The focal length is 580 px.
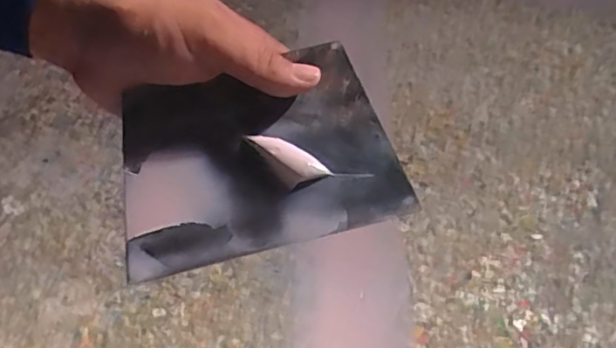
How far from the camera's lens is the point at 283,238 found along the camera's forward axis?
0.29 meters

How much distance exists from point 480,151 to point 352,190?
431mm

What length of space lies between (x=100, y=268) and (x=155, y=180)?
0.987 ft

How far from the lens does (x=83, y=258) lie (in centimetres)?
55.8

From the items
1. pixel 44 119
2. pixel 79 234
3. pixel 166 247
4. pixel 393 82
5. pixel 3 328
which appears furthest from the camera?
pixel 393 82

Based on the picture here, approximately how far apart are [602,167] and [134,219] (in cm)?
57.6

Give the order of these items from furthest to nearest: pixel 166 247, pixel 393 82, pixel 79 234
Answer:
pixel 393 82 > pixel 79 234 > pixel 166 247

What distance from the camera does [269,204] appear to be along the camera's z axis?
298 millimetres

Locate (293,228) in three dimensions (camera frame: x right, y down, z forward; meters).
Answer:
(-0.007, 0.028, 0.295)

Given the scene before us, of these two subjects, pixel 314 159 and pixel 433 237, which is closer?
pixel 314 159

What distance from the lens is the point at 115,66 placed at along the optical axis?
11.16 inches

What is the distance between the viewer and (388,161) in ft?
0.99

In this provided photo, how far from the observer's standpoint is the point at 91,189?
61.3 centimetres

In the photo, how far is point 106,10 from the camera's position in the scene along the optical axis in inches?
10.59

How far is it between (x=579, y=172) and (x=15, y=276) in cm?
61.4

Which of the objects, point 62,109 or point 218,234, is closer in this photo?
point 218,234

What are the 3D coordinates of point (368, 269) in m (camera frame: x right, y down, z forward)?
(0.061, 0.096, 0.583)

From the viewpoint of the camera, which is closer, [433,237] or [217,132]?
[217,132]

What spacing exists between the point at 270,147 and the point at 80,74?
0.10m

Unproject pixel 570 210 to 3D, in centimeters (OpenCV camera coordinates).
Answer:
(28.9, 4.0, 63.9)

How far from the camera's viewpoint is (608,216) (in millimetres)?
631

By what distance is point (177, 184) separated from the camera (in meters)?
0.30

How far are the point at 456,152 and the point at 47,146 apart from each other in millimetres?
468
